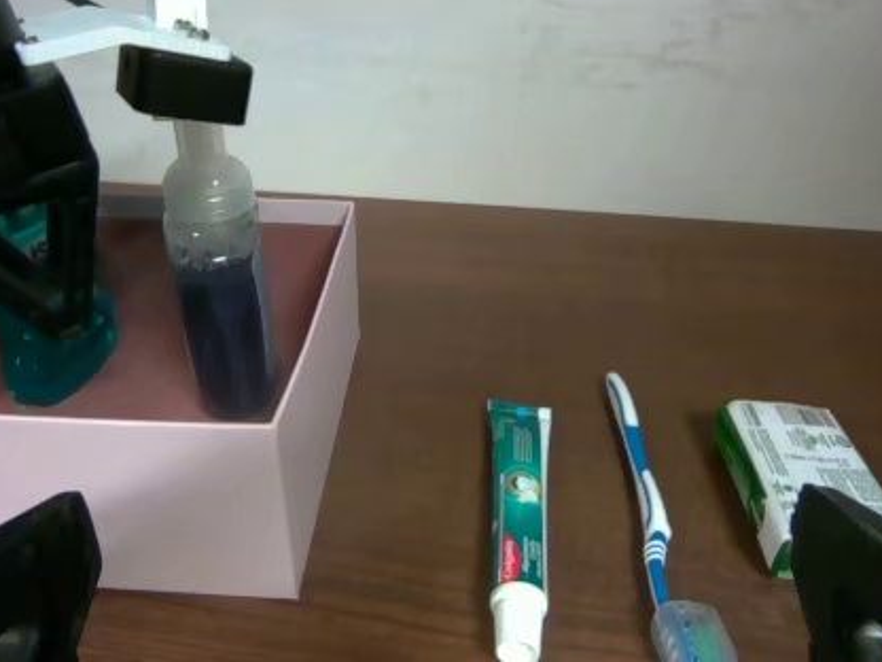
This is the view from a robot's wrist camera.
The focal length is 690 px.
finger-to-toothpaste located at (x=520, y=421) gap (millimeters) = 267
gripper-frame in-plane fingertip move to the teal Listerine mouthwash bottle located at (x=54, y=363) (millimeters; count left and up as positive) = [+200, -122]
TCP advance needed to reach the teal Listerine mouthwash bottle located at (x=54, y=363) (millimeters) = 239
